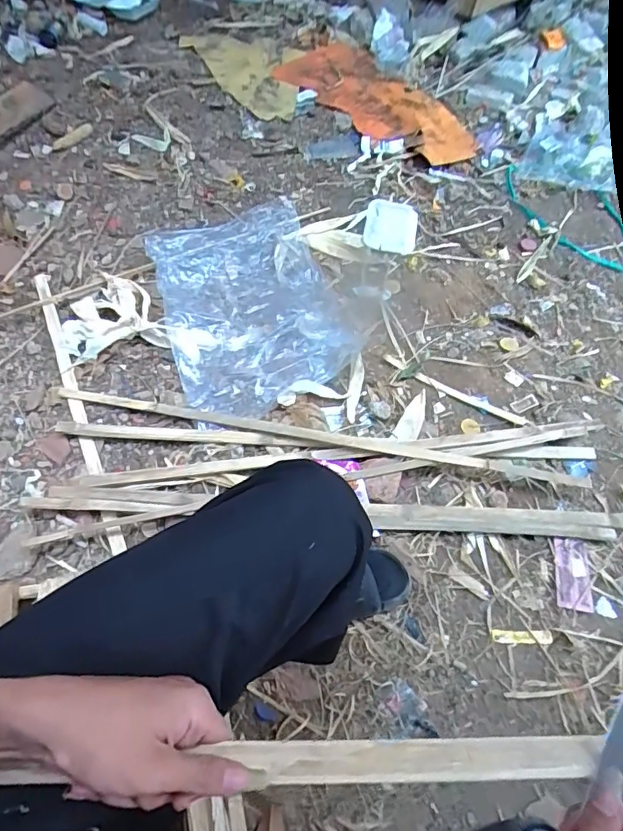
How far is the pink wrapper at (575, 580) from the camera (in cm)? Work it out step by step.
Endpoints: (570, 539), (576, 611)
Real size ≈ 12.0 cm
Apparent size = √((576 - 570)² + (611 - 539)²) = 72 px
Focal length ≈ 500 px
Distance = focal length · real size / apparent size = 500 · 12.0 / 72 = 83.3 cm
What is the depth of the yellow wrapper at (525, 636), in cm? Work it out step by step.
Endpoints: (491, 636), (553, 638)
Real size ≈ 9.8 cm
Apparent size = √((553 - 491)² + (638 - 636)²) = 62 px
Distance = focal length · real size / apparent size = 500 · 9.8 / 62 = 79.0 cm
